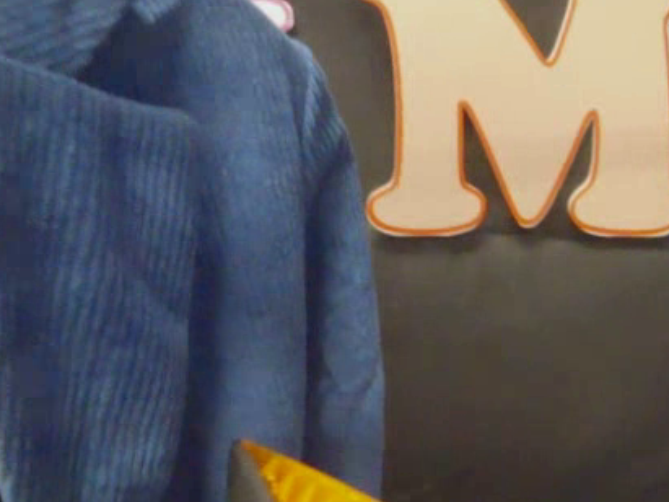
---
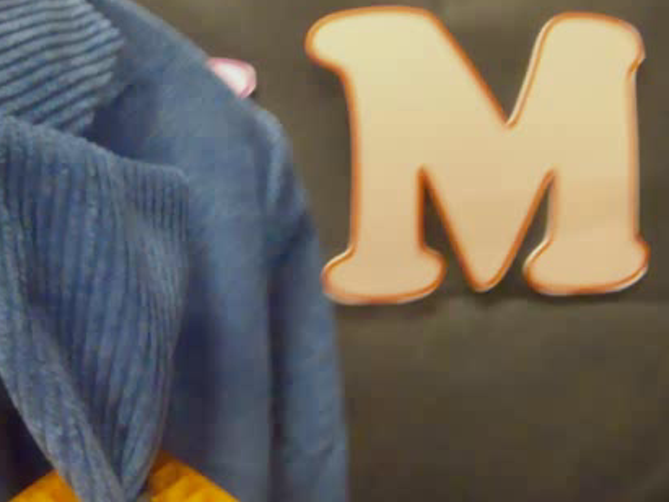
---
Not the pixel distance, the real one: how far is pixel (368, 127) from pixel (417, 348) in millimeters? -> 237 mm.
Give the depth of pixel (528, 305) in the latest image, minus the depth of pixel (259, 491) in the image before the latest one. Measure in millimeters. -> 388 mm.
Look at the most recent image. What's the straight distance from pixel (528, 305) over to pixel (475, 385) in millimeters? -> 100 mm.
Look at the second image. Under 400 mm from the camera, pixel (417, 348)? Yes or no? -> No.
